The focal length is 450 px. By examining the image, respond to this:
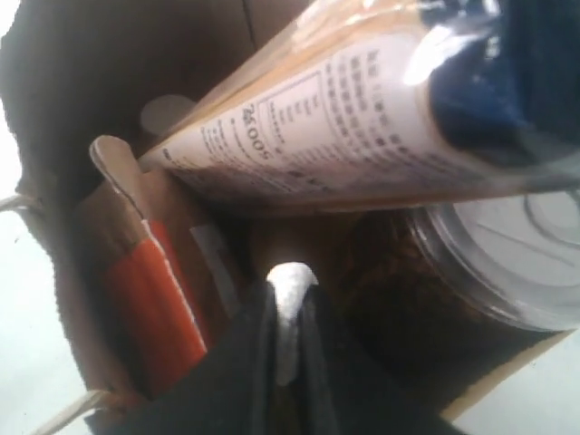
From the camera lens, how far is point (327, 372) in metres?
0.077

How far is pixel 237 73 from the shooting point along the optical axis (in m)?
0.133

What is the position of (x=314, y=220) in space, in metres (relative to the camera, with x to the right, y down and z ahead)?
(0.014, 0.012, 0.245)

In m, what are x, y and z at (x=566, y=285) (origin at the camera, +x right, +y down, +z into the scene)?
(0.077, 0.024, 0.125)

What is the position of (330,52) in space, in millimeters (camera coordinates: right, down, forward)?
(8, -29, 88)

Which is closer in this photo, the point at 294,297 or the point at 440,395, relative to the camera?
the point at 294,297

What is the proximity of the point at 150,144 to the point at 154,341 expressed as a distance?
8.9cm

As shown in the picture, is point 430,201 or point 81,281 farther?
point 81,281

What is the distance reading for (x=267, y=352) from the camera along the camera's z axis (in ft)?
0.278

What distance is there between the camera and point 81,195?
0.191 meters

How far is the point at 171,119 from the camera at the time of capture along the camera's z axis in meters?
0.288

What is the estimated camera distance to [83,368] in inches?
4.72

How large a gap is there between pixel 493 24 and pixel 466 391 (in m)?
0.099

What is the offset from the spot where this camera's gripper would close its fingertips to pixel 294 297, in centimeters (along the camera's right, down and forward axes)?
(0.2, -0.8, -1.5)

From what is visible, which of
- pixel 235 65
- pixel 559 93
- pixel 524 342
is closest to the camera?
pixel 559 93

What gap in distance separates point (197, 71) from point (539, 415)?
36.5 centimetres

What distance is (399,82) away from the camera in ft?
0.245

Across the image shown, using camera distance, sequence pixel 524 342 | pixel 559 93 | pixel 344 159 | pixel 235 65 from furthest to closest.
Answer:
pixel 235 65 > pixel 524 342 > pixel 344 159 > pixel 559 93

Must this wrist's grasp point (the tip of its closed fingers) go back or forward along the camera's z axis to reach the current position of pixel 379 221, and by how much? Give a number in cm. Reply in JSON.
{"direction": "forward", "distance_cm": 4.4}

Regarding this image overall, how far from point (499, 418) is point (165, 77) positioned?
1.165 feet

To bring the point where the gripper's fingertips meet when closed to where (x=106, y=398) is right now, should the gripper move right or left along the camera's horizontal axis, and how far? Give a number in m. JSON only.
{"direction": "left", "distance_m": 0.048}

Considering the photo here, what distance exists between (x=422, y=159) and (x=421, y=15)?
0.082 feet

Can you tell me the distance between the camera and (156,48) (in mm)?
259

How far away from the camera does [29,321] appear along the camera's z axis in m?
0.376

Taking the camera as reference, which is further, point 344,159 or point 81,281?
point 81,281

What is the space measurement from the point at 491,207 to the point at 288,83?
73 millimetres

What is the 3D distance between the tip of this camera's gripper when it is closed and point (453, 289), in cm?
5.0
